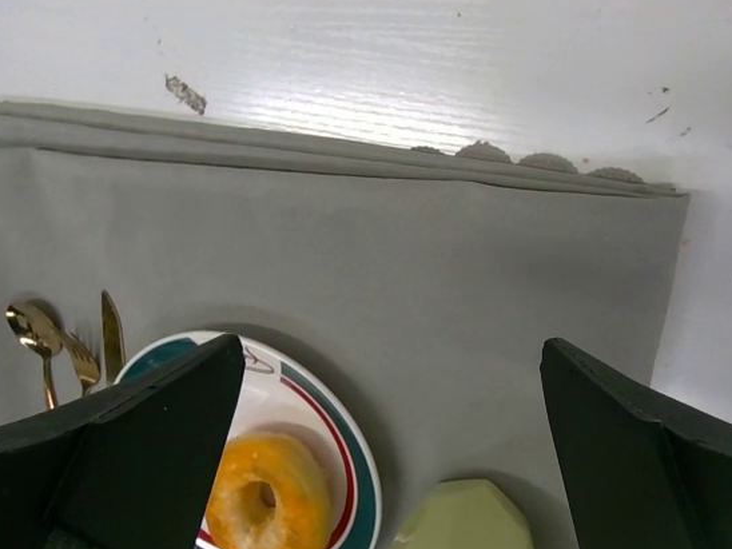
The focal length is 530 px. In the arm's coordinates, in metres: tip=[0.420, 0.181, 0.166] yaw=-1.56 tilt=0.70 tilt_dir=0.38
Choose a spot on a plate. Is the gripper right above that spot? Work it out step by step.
Plate: at (283, 398)
Where the gripper would land: (473, 262)
Offset right in the image ≈ -0.118 m
Offset up in the image ≈ -0.095 m
Image right, in the arm's axes = (cos(yaw), sin(yaw)) = (cos(-1.56), sin(-1.56)) = (0.011, -1.000)
Image up, in the arm's axes = (-sin(yaw), cos(yaw)) = (1.000, 0.011)
Move = offset right × image right + offset up × image up = -0.118 × (0.011, -1.000) + (-0.095) × (1.000, 0.011) = (-0.096, 0.117) m
New position = tip + move = (0.420, 0.181) + (-0.096, 0.117) = (0.324, 0.298) m
Length of the move = √((-0.096)² + 0.117²) = 0.151 m
Lined up (within 0.02 m)? 0.151 ≥ 0.02, so no
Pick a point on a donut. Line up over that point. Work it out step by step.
Donut: at (269, 512)
Where the gripper would land: (473, 262)
Offset right in the image ≈ -0.122 m
Offset up in the image ≈ -0.166 m
Image right, in the arm's axes = (cos(yaw), sin(yaw)) = (cos(-1.56), sin(-1.56)) = (0.011, -1.000)
Image up, in the arm's axes = (-sin(yaw), cos(yaw)) = (1.000, 0.011)
Move = offset right × image right + offset up × image up = -0.122 × (0.011, -1.000) + (-0.166) × (1.000, 0.011) = (-0.167, 0.120) m
New position = tip + move = (0.420, 0.181) + (-0.167, 0.120) = (0.253, 0.301) m
Length of the move = √((-0.167)² + 0.120²) = 0.206 m
Lined up to begin with (within 0.02 m)? 0.206 ≥ 0.02, so no
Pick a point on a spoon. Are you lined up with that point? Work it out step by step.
Spoon: at (31, 325)
Where the gripper would land: (473, 262)
Offset right in the image ≈ -0.310 m
Offset up in the image ≈ -0.063 m
Image right, in the arm's axes = (cos(yaw), sin(yaw)) = (cos(-1.56), sin(-1.56)) = (0.011, -1.000)
Image up, in the arm's axes = (-sin(yaw), cos(yaw)) = (1.000, 0.011)
Move = offset right × image right + offset up × image up = -0.310 × (0.011, -1.000) + (-0.063) × (1.000, 0.011) = (-0.066, 0.309) m
New position = tip + move = (0.420, 0.181) + (-0.066, 0.309) = (0.354, 0.490) m
Length of the move = √((-0.066)² + 0.309²) = 0.316 m
Lined up (within 0.02 m)? 0.316 ≥ 0.02, so no
